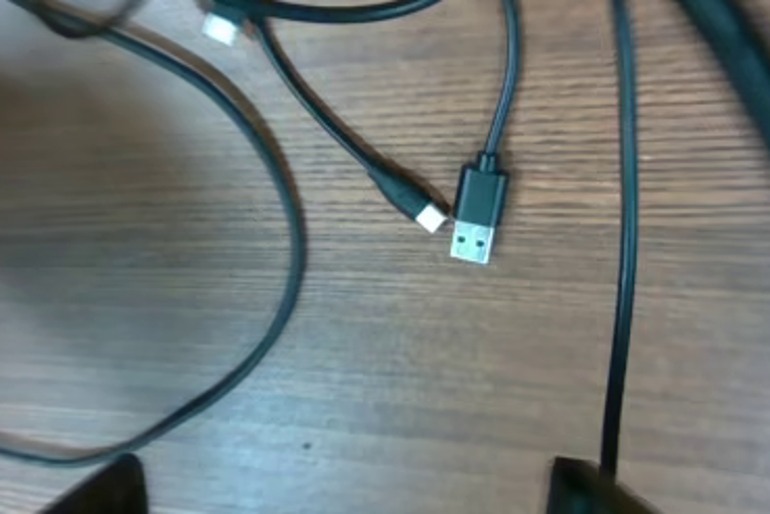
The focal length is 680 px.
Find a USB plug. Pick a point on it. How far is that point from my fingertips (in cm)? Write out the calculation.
Where the fingertips would meet: pixel (354, 489), depth ~ 9.5 cm
USB plug: pixel (480, 197), depth ~ 21.2 cm
Ahead = object depth - fingertip depth = 21.2 - 9.5 = 11.7 cm
Right of the fingertips ~ 3.9 cm
Down from the fingertips ~ -4.8 cm
Total distance = sqrt(ahead**2 + right**2 + down**2) = sqrt(11.7**2 + 3.9**2 + (-4.8)**2) = 13.2 cm
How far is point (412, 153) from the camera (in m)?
0.218
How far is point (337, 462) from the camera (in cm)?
26.3
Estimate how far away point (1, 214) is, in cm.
27.0
